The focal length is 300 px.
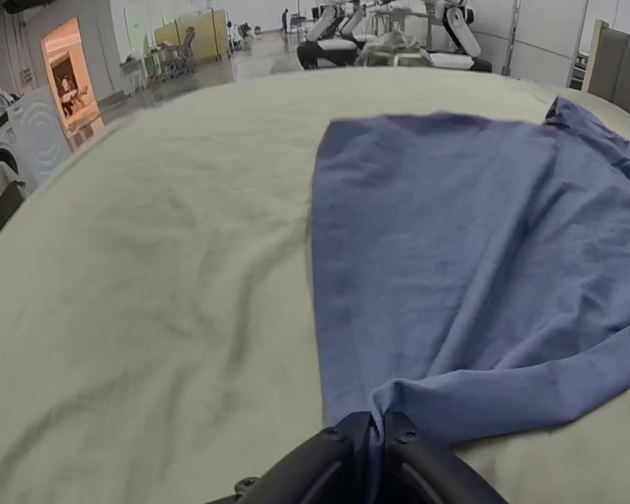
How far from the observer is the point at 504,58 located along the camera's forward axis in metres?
2.616

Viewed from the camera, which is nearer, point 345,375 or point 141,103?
point 345,375

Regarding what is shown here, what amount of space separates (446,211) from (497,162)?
0.419 ft

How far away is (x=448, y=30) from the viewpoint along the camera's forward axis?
6.802 ft

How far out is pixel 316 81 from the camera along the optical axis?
754 millimetres

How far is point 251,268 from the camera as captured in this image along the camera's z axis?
9.24 inches

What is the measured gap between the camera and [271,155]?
38.5 centimetres

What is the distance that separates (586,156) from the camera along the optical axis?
0.324 meters

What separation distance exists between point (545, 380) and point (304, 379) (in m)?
0.137

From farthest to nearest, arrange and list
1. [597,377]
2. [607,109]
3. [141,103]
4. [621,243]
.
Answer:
1. [141,103]
2. [607,109]
3. [621,243]
4. [597,377]

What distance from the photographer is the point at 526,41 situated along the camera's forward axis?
2.185m

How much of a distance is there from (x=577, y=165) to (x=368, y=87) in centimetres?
49.1

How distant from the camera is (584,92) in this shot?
88.0 centimetres

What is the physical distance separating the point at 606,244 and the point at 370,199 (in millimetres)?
238

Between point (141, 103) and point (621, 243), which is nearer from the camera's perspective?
point (621, 243)

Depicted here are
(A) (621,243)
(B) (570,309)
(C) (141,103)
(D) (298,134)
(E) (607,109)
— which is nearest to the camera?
(B) (570,309)

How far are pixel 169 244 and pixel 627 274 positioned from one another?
1.338 feet

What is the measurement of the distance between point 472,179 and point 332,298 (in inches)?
8.15

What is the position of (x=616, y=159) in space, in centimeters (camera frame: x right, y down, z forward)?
(47.9, -17.7, 31.4)

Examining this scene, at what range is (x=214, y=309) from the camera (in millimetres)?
211

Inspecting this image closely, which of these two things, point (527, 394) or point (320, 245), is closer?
point (527, 394)

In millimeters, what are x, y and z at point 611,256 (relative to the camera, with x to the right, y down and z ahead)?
(264, -4, 184)

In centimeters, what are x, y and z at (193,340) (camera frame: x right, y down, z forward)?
(-8.5, 5.8, 19.4)
